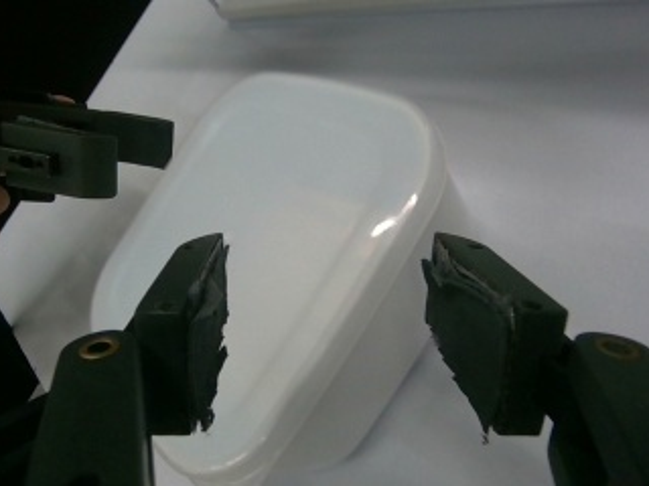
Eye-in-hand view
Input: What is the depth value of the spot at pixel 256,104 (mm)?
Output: 168 millimetres
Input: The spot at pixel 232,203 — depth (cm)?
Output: 15.2 centimetres
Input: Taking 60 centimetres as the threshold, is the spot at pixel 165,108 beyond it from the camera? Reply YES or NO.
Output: NO
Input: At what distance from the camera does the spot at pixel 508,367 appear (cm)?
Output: 7.1 centimetres
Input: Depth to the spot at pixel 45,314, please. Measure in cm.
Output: 30.7 centimetres
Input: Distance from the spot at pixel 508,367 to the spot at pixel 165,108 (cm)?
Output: 33.3 centimetres
